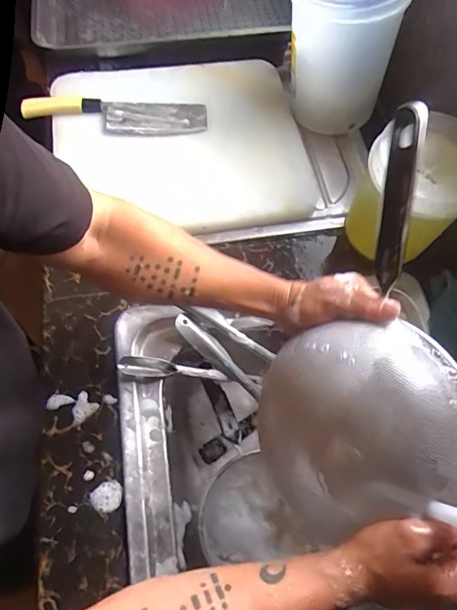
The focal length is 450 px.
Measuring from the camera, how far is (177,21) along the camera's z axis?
874 mm

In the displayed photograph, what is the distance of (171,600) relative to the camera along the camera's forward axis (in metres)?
0.337

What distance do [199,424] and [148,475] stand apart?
18.6 centimetres

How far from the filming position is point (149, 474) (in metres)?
0.539

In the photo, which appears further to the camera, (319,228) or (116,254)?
(319,228)

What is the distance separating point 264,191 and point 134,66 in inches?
13.82

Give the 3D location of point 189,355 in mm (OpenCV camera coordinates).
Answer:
(-53, 70, 618)

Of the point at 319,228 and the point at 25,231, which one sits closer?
the point at 25,231

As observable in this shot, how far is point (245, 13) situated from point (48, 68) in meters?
0.410

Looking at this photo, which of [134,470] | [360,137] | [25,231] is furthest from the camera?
[360,137]

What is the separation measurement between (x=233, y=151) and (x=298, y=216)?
0.152 metres

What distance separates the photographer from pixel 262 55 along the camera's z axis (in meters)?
0.805

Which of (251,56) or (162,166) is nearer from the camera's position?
(162,166)

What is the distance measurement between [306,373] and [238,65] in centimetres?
62.4

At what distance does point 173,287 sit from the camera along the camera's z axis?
0.456m

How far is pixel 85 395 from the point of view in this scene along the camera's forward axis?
0.567 meters

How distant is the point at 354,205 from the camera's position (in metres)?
0.710

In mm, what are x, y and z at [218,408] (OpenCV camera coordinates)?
(-15, 152, 655)

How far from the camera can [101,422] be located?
55.5 centimetres

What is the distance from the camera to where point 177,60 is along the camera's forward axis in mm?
799

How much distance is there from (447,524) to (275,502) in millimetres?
356

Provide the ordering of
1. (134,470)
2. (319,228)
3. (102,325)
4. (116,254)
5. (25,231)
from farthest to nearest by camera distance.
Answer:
(319,228) > (102,325) > (134,470) > (116,254) > (25,231)

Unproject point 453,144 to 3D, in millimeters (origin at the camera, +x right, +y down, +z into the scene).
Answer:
(282, -201, 560)
